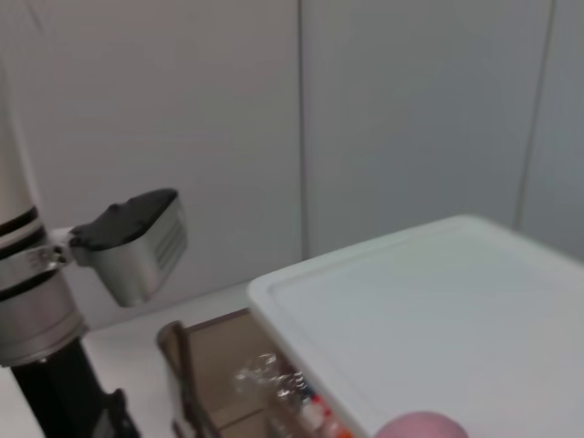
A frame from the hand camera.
**Question:** depth check: the spot at (37,223) vs the spot at (543,126), which is farther
**Answer:** The spot at (543,126), it's more distant.

**Question:** What's the z-distance of the spot at (172,72) from the camera (cm)?
**Answer:** 65.2cm from the camera.

**Question:** Give the depth of the spot at (328,131) relative to the camera. Use cm.
**Answer:** Roughly 76.4cm.

**Question:** What's the camera depth reading for the spot at (46,264) (cm)?
**Answer:** Depth: 31.2cm.

**Question:** From where this photo was taken, how far away is the spot at (50,392) (cm)?
**Answer:** Looks like 33.8cm.

**Question:** Does the gap between the lens and the spot at (239,208) exceed 40cm? Answer yes or no.
**Answer:** yes

**Question:** Find the distance between the spot at (543,126) and the spot at (239,208). Use cm.
**Answer:** Roughly 45.5cm in a straight line.

